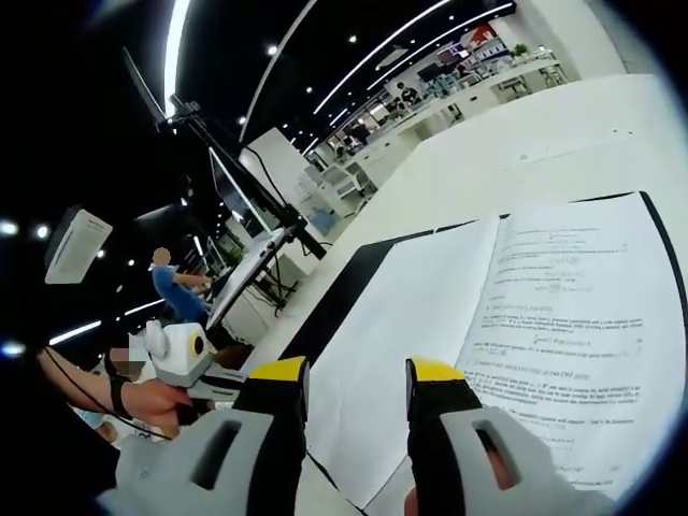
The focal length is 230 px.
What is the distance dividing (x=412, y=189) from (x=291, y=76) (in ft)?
13.75

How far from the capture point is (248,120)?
323.0 cm

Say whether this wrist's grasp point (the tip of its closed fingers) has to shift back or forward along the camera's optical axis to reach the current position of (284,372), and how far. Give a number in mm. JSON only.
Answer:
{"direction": "back", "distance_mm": 39}

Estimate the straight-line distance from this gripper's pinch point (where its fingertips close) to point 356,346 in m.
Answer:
0.12

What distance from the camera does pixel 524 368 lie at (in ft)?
0.33

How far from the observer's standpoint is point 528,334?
113 millimetres

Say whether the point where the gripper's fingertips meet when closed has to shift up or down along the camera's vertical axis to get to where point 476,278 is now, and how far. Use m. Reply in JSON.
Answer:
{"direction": "up", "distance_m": 0.047}

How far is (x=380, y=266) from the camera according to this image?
34.8 centimetres

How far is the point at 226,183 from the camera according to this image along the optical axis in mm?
433

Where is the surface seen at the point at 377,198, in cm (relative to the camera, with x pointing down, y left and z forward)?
(-19.4, -7.4, 65.6)

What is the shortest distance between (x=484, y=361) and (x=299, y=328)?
1.039 ft

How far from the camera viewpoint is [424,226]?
344 millimetres

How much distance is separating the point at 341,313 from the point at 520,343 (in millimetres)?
245

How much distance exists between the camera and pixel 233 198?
476 millimetres

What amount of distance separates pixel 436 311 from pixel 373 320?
3.29 inches

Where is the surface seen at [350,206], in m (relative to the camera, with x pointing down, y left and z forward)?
(-0.870, 0.033, 3.427)

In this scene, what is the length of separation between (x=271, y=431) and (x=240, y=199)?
0.48 metres

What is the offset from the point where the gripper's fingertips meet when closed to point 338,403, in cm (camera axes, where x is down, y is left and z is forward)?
(7.4, 1.9, 6.4)

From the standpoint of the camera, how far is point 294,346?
0.34 m

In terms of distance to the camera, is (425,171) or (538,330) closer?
(538,330)

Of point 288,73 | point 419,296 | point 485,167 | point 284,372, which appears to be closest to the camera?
point 284,372

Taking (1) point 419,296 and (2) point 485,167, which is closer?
(1) point 419,296

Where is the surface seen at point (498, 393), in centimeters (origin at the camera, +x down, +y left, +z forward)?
(8.1, -8.9, 10.2)

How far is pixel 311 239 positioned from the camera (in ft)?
2.09

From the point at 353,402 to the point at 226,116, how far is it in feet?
13.60

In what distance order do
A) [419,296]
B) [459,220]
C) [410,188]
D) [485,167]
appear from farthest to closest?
1. [410,188]
2. [485,167]
3. [459,220]
4. [419,296]

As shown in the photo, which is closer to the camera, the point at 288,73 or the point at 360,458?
the point at 360,458
